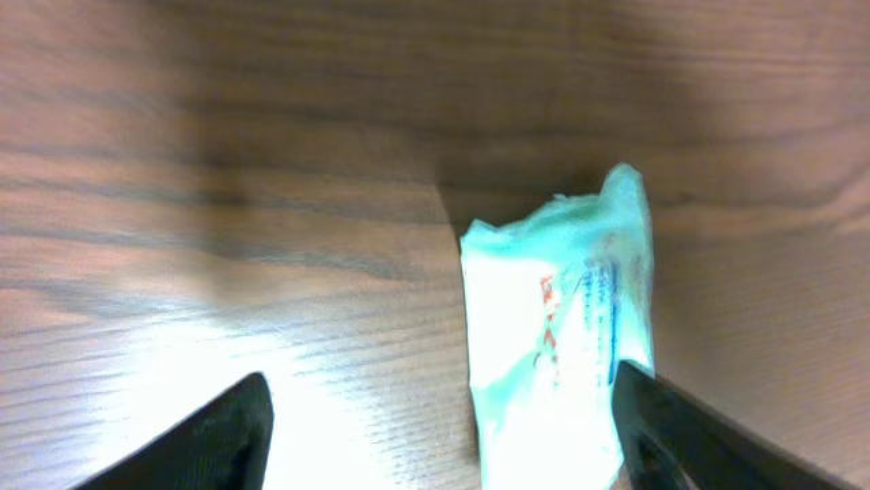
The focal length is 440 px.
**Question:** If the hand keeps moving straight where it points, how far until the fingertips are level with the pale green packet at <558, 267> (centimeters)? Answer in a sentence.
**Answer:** The axial distance from the jaws to the pale green packet at <558, 267> is 6.5 centimeters.

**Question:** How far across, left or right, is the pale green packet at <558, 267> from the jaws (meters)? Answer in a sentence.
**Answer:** To line the gripper up with the pale green packet at <558, 267>, it needs to move 0.044 meters to the right.

